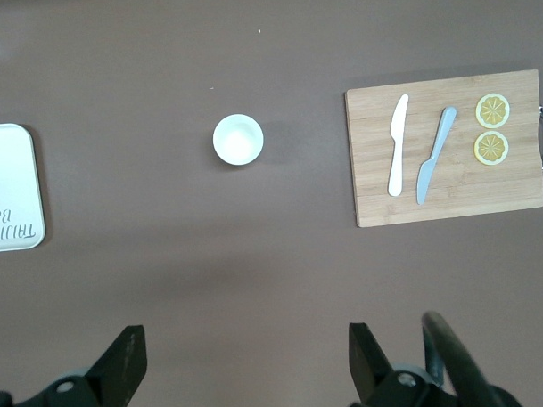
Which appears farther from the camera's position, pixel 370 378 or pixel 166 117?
pixel 166 117

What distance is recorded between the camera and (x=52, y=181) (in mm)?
605

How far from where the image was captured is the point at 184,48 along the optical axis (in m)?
0.59

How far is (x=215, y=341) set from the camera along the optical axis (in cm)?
62.7

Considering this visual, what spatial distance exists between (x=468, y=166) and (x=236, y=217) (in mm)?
411

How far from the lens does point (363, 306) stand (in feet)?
2.04

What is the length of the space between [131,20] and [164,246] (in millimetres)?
396

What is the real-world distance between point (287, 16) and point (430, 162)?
0.35 metres

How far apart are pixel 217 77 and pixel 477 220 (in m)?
0.52

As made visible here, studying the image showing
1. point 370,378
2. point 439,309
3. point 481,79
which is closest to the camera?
point 370,378

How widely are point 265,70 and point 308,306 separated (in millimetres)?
424

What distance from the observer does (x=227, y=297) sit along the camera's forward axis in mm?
621

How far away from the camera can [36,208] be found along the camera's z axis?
602 mm

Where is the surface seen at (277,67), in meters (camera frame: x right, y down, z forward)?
(0.011, -0.235, 0.593)

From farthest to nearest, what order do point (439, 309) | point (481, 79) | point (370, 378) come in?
point (439, 309) → point (481, 79) → point (370, 378)

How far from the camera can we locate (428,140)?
0.59m

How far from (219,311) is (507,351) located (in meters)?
0.53

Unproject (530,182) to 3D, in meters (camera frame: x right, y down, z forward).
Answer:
(0.448, -0.037, 0.594)

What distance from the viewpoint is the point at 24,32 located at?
586 millimetres

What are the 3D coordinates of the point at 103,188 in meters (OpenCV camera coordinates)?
(-0.297, -0.027, 0.606)

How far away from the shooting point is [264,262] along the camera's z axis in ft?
2.02

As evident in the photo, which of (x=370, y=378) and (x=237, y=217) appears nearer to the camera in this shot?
(x=370, y=378)
